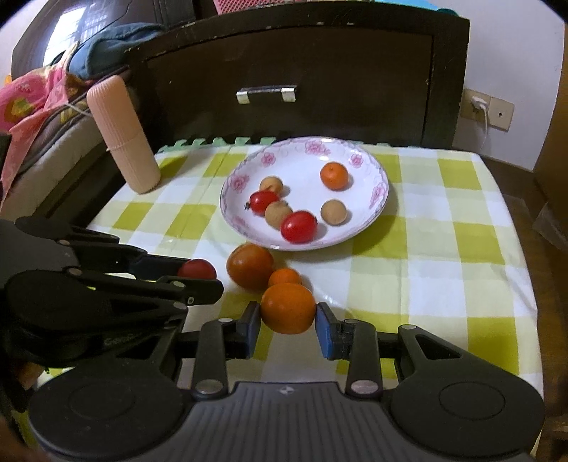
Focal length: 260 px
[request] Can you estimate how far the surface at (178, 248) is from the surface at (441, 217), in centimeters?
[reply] Looks like 30.5 centimeters.
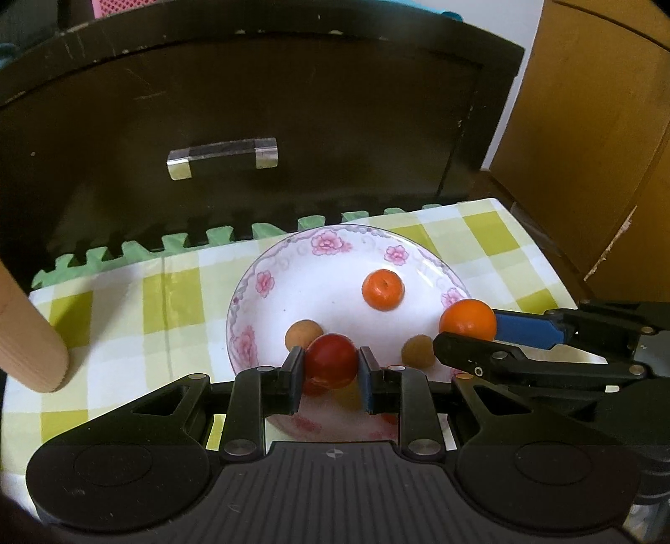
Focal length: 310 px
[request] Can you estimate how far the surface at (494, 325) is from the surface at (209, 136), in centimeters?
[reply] Looks like 24.9 centimeters.
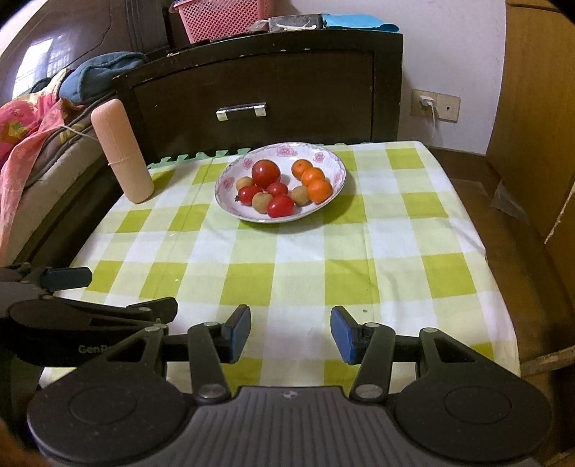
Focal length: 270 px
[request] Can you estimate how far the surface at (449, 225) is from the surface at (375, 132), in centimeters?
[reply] Looks like 22.6 centimeters.
